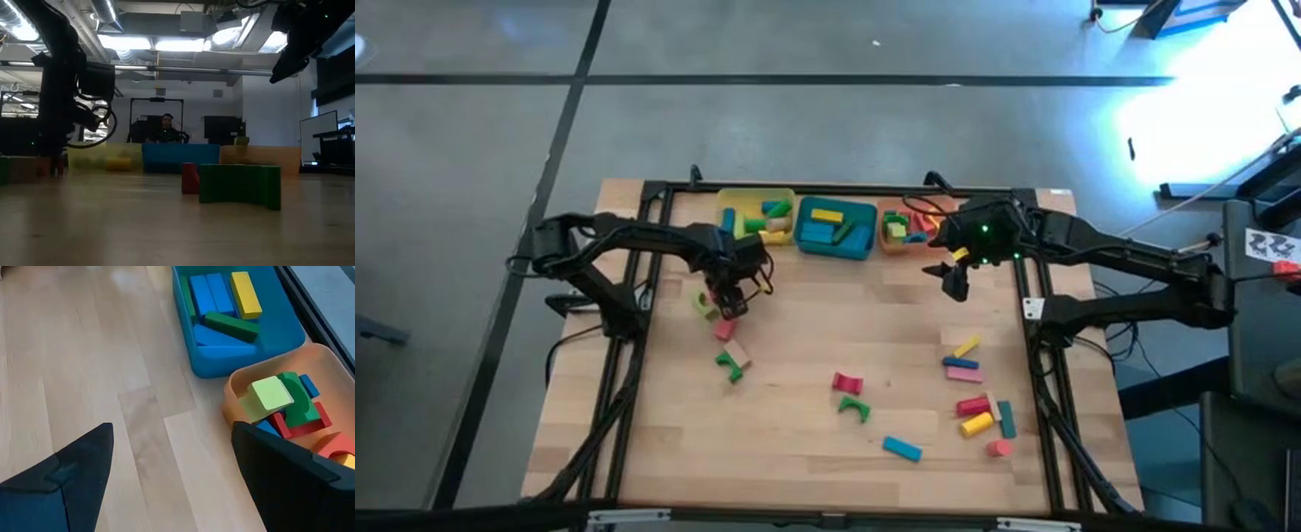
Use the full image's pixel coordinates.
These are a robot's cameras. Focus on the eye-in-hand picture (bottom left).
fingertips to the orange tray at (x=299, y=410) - 226 millimetres
